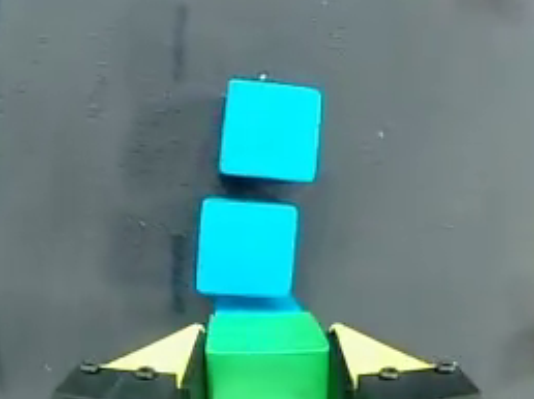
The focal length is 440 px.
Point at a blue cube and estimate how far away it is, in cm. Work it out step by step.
Position in the image: (272, 120)
Endpoints: (225, 126), (319, 136)
Span in the image = √((319 - 225)² + (136 - 126)²) = 95 px
True span ≈ 3.0 cm
Depth = focal length · true span / span in the image = 440 · 3.0 / 95 = 13.9 cm
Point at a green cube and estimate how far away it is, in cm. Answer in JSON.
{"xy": [268, 358], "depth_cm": 9.4}
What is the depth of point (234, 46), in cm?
16.6
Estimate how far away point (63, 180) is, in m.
0.157
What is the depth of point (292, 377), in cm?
9.4
